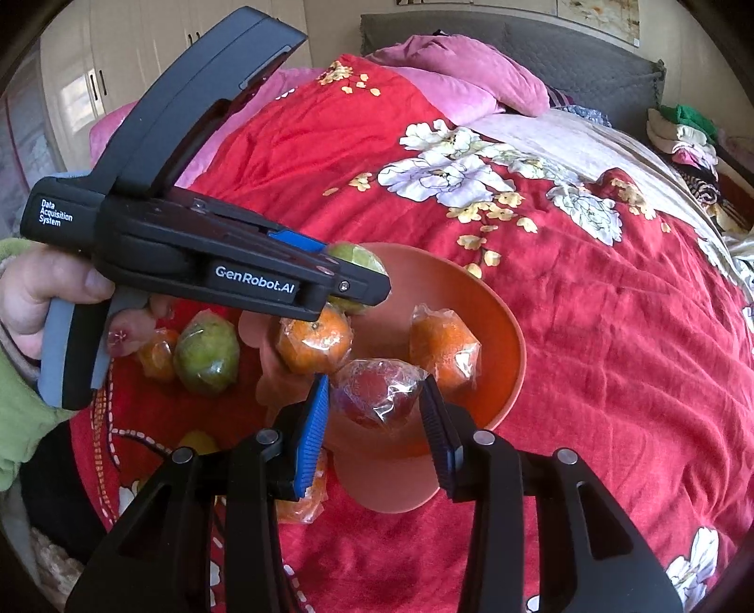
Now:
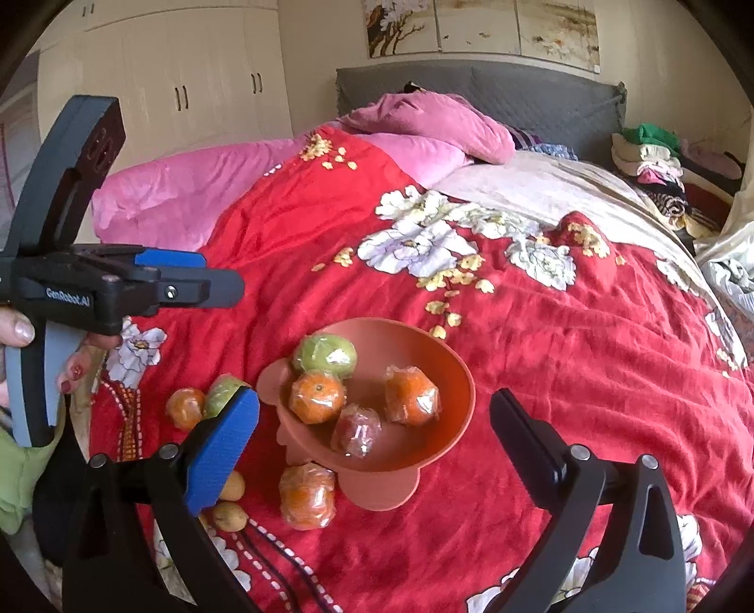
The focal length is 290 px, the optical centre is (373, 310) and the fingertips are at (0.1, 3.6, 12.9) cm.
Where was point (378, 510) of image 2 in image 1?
[387, 512]
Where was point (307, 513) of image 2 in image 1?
[287, 507]
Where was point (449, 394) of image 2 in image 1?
[491, 353]
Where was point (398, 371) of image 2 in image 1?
[430, 313]
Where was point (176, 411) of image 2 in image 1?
[146, 356]
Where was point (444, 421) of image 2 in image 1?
[483, 391]
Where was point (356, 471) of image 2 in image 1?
[362, 456]
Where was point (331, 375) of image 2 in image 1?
[336, 309]
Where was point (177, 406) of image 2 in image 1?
[147, 351]
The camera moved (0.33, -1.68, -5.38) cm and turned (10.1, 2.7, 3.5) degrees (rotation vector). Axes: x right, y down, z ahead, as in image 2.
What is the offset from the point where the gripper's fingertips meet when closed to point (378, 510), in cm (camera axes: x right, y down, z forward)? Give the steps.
Same point in image 1: (387, 512)
Lens distortion: too large to triangulate
Depth by eye ≈ 13.4 cm
Right of the camera ≈ 0.3 cm
Down from the camera ≈ 11.1 cm
Offset = (right, down, depth) − fingertips = (0.3, 11.1, 13.4) − (0.1, 3.6, 12.9) = (0.2, 7.5, 0.5) cm
Between the fingers? no
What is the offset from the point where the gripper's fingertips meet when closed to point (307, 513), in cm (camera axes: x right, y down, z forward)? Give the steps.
Same point in image 1: (287, 507)
Lens distortion: too large to triangulate
Depth by eye ≈ 13.1 cm
Right of the camera ≈ -3.7 cm
Down from the camera ≈ 11.4 cm
Offset = (right, down, depth) − fingertips = (-3.7, 11.4, 13.1) − (0.1, 3.6, 12.9) = (-3.8, 7.8, 0.2) cm
Between the fingers? no
